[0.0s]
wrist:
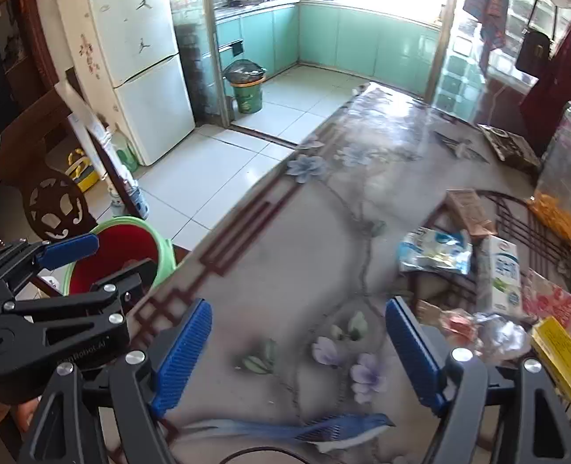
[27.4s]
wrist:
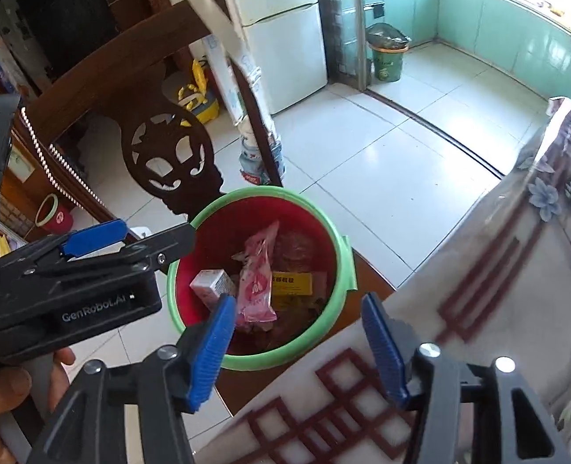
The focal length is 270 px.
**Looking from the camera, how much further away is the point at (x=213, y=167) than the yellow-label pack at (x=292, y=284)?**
9.3 cm

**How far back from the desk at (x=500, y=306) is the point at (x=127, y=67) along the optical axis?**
14.1 cm

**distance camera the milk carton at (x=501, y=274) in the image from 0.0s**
24.8 cm

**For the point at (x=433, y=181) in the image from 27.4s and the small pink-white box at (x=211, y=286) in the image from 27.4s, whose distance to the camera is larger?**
the point at (x=433, y=181) in the image from 27.4s

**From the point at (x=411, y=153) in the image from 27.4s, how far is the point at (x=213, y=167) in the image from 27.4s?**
106.9 cm

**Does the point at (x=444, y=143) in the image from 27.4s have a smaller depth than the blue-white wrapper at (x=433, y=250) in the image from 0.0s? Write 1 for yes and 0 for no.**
0

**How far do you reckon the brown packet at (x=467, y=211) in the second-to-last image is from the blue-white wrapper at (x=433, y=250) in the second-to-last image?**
9.5 cm

